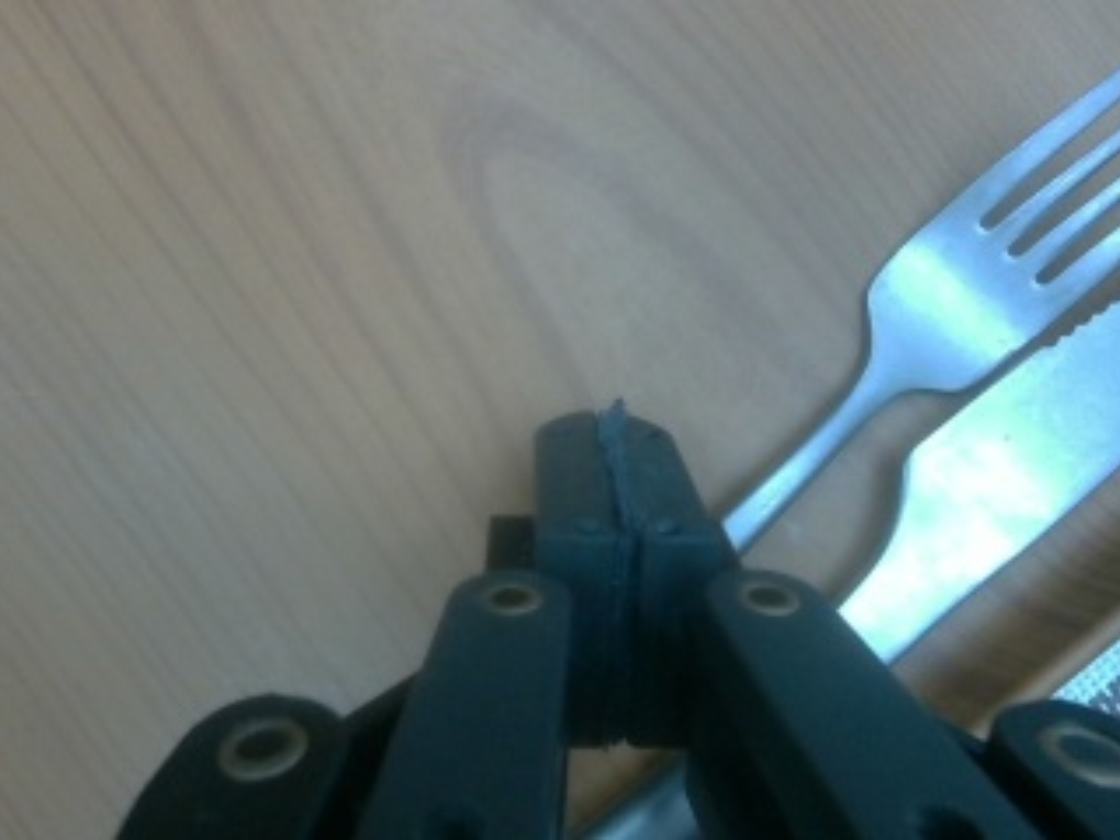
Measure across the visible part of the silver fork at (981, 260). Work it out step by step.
Real span ≈ 2.4 cm
Opposite edges: (942, 213), (1041, 331)
Span in pixels = sqrt((1041 - 942)^2 + (331 - 213)^2) = 154 px
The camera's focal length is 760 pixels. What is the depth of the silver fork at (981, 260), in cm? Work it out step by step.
Distance = focal length * real span / span in pixels = 760 * 2.4 / 154 = 11.8 cm
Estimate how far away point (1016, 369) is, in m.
0.111
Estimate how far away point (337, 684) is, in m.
0.111
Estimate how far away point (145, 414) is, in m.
0.114
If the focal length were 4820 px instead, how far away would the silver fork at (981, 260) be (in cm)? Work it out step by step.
Distance = focal length * real span / span in pixels = 4820 * 2.4 / 154 = 75.1 cm
